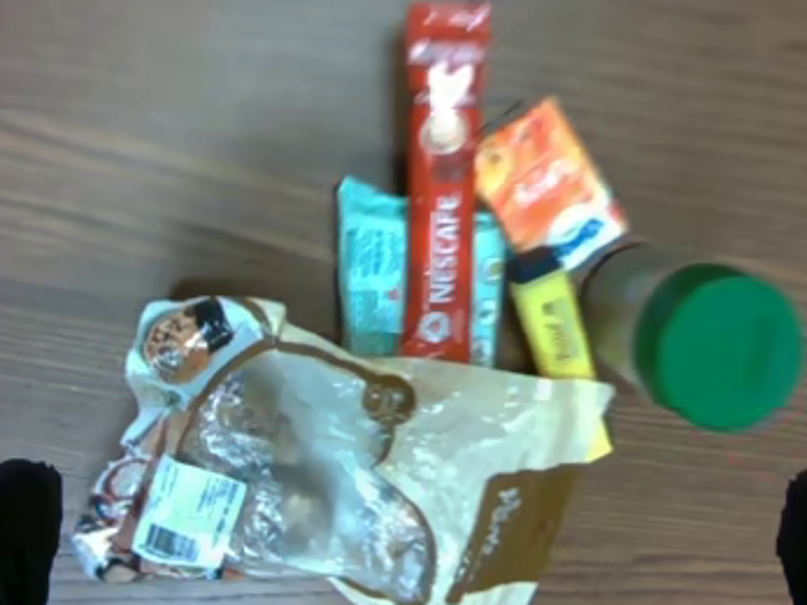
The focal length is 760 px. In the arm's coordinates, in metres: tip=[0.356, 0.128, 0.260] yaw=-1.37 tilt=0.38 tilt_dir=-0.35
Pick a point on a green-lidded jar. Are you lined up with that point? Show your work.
Green-lidded jar: pixel (691, 322)
Going straight down, the gripper lands at: (309, 245)
Gap right in the image ~ 0.144 m
Gap up in the image ~ -0.023 m
Image right, in the arm's axes = (cos(yaw), sin(yaw)) = (cos(-1.37), sin(-1.37)) = (0.199, -0.980)
Image up, in the arm's axes = (-sin(yaw), cos(yaw)) = (0.980, 0.199)
Move = gap right * image right + gap up * image up = 0.144 * (0.199, -0.980) + (-0.023) * (0.980, 0.199) = (0.006, -0.146) m
Target = tip + move = (0.356, 0.128) + (0.006, -0.146) = (0.362, -0.018) m
Length of the move = sqrt(0.006**2 + (-0.146)**2) = 0.146 m
Lined up (within 0.02 m)? 0.146 >= 0.02, so no
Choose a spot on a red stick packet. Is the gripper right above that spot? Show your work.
Red stick packet: pixel (447, 36)
Going straight down, the gripper lands at: (309, 245)
Gap right in the image ~ 0.054 m
Gap up in the image ~ 0.090 m
Image right, in the arm's axes = (cos(yaw), sin(yaw)) = (cos(-1.37), sin(-1.37)) = (0.199, -0.980)
Image up, in the arm's axes = (-sin(yaw), cos(yaw)) = (0.980, 0.199)
Move = gap right * image right + gap up * image up = 0.054 * (0.199, -0.980) + 0.090 * (0.980, 0.199) = (0.099, -0.035) m
Target = tip + move = (0.356, 0.128) + (0.099, -0.035) = (0.455, 0.093) m
Length of the move = sqrt(0.099**2 + (-0.035)**2) = 0.105 m
Lined up (within 0.02 m)? 0.105 >= 0.02, so no
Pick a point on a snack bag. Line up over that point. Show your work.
Snack bag: pixel (547, 194)
Going straight down, the gripper lands at: (309, 245)
Gap right in the image ~ 0.106 m
Gap up in the image ~ 0.024 m
Image right, in the arm's axes = (cos(yaw), sin(yaw)) = (cos(-1.37), sin(-1.37)) = (0.199, -0.980)
Image up, in the arm's axes = (-sin(yaw), cos(yaw)) = (0.980, 0.199)
Move = gap right * image right + gap up * image up = 0.106 * (0.199, -0.980) + 0.024 * (0.980, 0.199) = (0.045, -0.099) m
Target = tip + move = (0.356, 0.128) + (0.045, -0.099) = (0.401, 0.029) m
Length of the move = sqrt(0.045**2 + (-0.099)**2) = 0.109 m
Already lined up (within 0.02 m)? 0.109 >= 0.02, so no
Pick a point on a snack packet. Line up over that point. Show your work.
Snack packet: pixel (366, 473)
Going straight down, the gripper lands at: (309, 245)
Gap right in the image ~ 0.021 m
Gap up in the image ~ -0.097 m
Image right, in the arm's axes = (cos(yaw), sin(yaw)) = (cos(-1.37), sin(-1.37)) = (0.199, -0.980)
Image up, in the arm's axes = (-sin(yaw), cos(yaw)) = (0.980, 0.199)
Move = gap right * image right + gap up * image up = 0.021 * (0.199, -0.980) + (-0.097) * (0.980, 0.199) = (-0.091, -0.040) m
Target = tip + move = (0.356, 0.128) + (-0.091, -0.040) = (0.265, 0.088) m
Length of the move = sqrt((-0.091)**2 + (-0.040)**2) = 0.099 m
Already lined up (within 0.02 m)? 0.099 >= 0.02, so no
